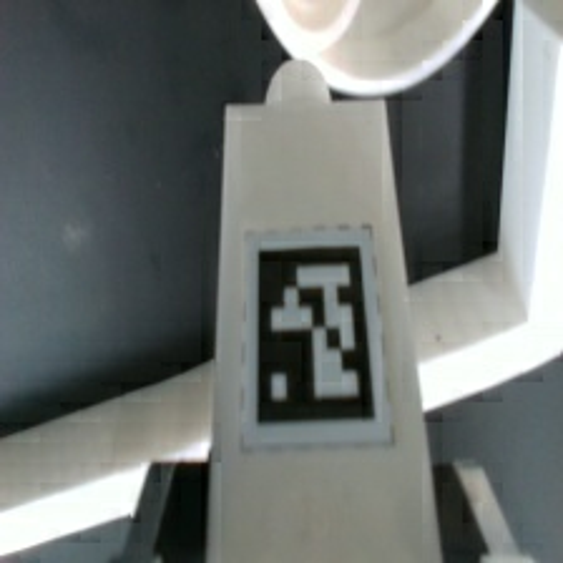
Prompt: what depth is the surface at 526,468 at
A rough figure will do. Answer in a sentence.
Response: It's 0.28 m away.

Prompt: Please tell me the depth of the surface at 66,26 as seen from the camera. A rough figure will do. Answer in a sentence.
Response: It's roughly 0.15 m from the lens.

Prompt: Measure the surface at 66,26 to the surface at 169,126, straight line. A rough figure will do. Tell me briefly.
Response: approx 0.04 m

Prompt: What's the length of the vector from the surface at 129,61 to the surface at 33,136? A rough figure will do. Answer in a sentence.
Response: It comes to 0.05 m.

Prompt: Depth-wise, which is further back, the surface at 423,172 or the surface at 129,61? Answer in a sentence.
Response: I think the surface at 423,172.

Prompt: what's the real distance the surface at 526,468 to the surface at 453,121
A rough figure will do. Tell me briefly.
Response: Just about 0.18 m.

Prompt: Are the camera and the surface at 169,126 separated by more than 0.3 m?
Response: Nope

